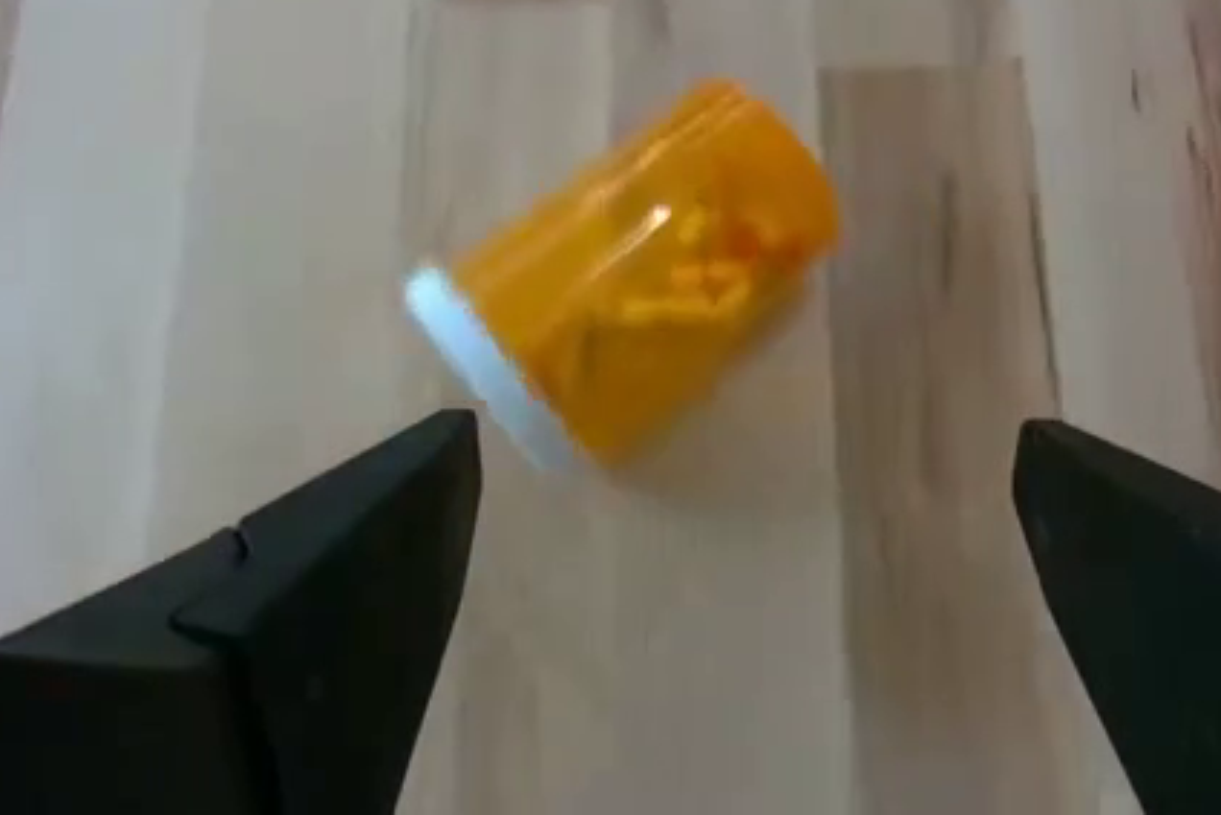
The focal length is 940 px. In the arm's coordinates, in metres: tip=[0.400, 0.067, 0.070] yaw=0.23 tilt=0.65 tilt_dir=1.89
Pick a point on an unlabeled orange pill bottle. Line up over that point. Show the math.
Unlabeled orange pill bottle: at (591, 315)
Where the gripper would land: (758, 513)
Offset right in the image: about -0.025 m
Offset up in the image: about 0.028 m
Image right, in the arm's axes = (cos(yaw), sin(yaw)) = (cos(0.23), sin(0.23)) = (0.974, 0.228)
Image up, in the arm's axes = (-sin(yaw), cos(yaw)) = (-0.228, 0.974)
Move = offset right * image right + offset up * image up = -0.025 * (0.974, 0.228) + 0.028 * (-0.228, 0.974) = (-0.031, 0.022) m
Target = tip + move = (0.400, 0.067) + (-0.031, 0.022) = (0.369, 0.089) m
Distance to move = sqrt((-0.031)^2 + 0.022^2) = 0.038 m
Already lined up (within 0.02 m)? 0.038 >= 0.02, so no
